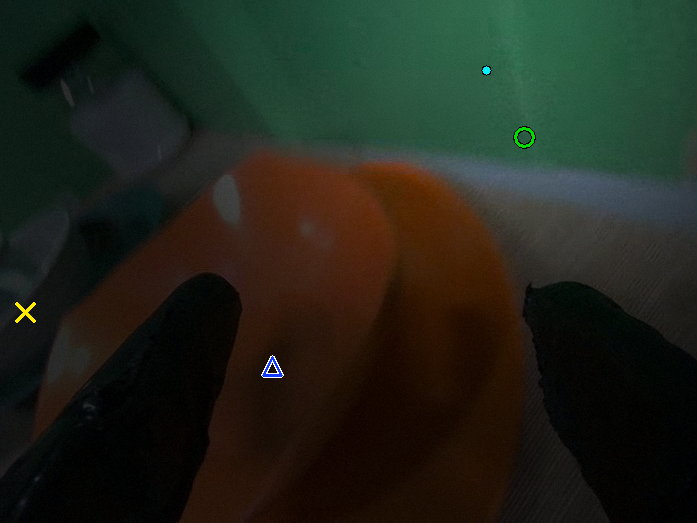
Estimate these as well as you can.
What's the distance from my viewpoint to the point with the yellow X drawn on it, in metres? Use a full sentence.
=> In this image, the depth of the point with the yellow X drawn on it is roughly 0.269 m.
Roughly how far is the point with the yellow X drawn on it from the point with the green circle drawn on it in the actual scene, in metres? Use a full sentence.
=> Taking depth into account, the point with the yellow X drawn on it and the point with the green circle drawn on it are 0.296 m apart.
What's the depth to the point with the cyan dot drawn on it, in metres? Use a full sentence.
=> In camera coordinates, the point with the cyan dot drawn on it has a depth of 0.167 m.
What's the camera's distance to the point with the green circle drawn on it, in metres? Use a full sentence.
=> From the viewpoint of this photo, the point with the green circle drawn on it is 0.179 m away.
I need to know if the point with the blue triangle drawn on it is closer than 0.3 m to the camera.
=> yes
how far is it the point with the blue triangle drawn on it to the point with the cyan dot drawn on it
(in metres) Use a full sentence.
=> The direct distance between the point with the blue triangle drawn on it and the point with the cyan dot drawn on it works out to 0.148 m.
